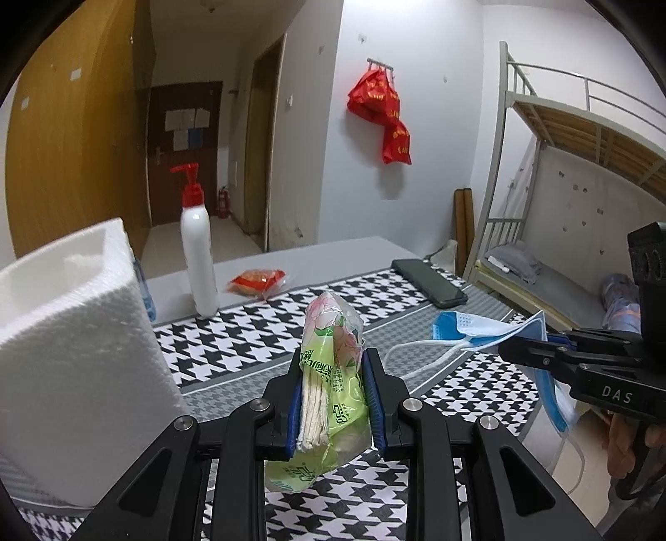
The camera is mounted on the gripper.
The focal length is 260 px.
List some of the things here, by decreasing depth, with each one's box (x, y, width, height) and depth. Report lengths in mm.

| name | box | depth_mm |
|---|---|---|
| red fire extinguisher | [218, 186, 12, 33] | 3281 |
| brown door | [147, 82, 75, 144] | 2534 |
| brown door | [244, 39, 39, 211] | 2164 |
| gray pillow | [484, 242, 58, 42] | 1359 |
| red plastic bag | [382, 120, 30, 45] | 1336 |
| red plastic bag | [347, 68, 53, 58] | 1054 |
| dark smartphone | [391, 259, 77, 50] | 425 |
| red plastic bag | [228, 270, 58, 29] | 372 |
| white pump bottle | [170, 163, 49, 154] | 262 |

